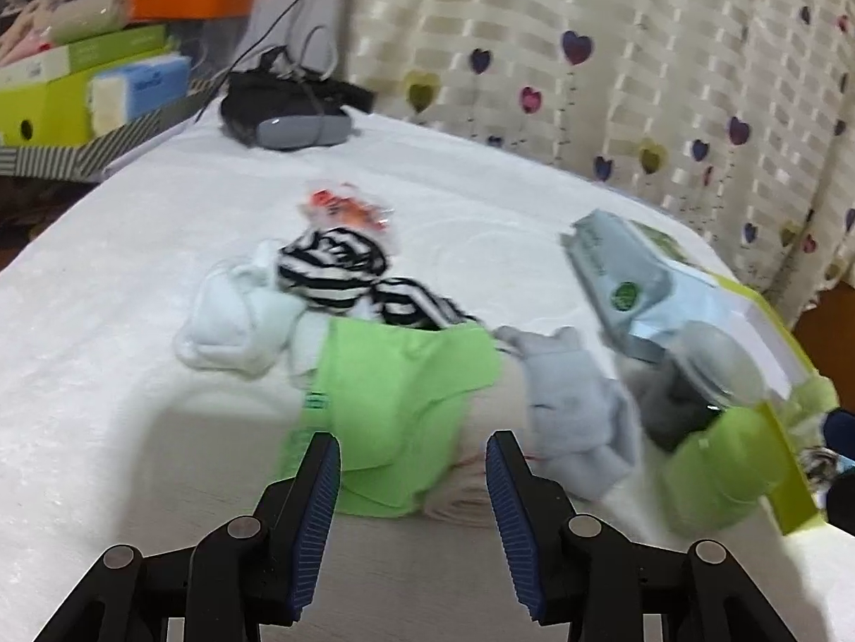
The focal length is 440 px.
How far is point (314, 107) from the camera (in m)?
0.41
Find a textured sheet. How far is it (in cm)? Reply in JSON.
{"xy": [51, 434], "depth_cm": 14.2}
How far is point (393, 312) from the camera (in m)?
0.23
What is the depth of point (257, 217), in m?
0.31
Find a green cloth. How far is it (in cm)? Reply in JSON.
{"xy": [389, 389], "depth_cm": 17.8}
